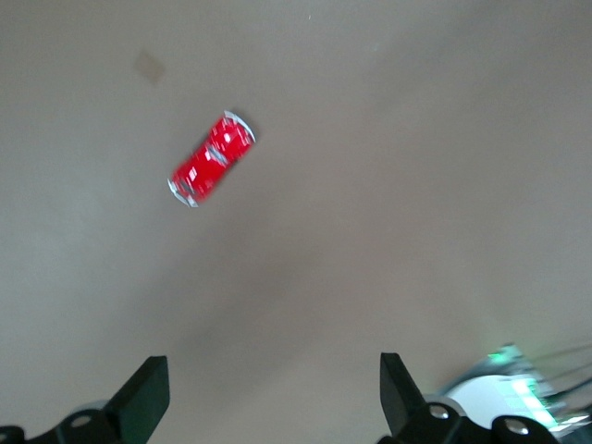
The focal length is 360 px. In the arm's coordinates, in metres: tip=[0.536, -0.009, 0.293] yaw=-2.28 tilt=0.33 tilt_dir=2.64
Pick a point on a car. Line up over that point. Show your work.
Car: pixel (196, 178)
Where the gripper would land: (271, 180)
Gap right in the image ≈ -0.088 m
Gap up in the image ≈ 0.010 m
Image right, in the arm's axes = (cos(yaw), sin(yaw)) = (cos(-2.28), sin(-2.28)) = (-0.651, -0.759)
Image up, in the arm's axes = (-sin(yaw), cos(yaw)) = (0.759, -0.651)
Move = gap right × image right + gap up × image up = -0.088 × (-0.651, -0.759) + 0.010 × (0.759, -0.651) = (0.065, 0.060) m
New position = tip + move = (0.536, -0.009) + (0.065, 0.060) = (0.601, 0.051) m
Length of the move = √(0.065² + 0.060²) = 0.088 m
Already lined up (within 0.02 m)? 0.088 ≥ 0.02, so no
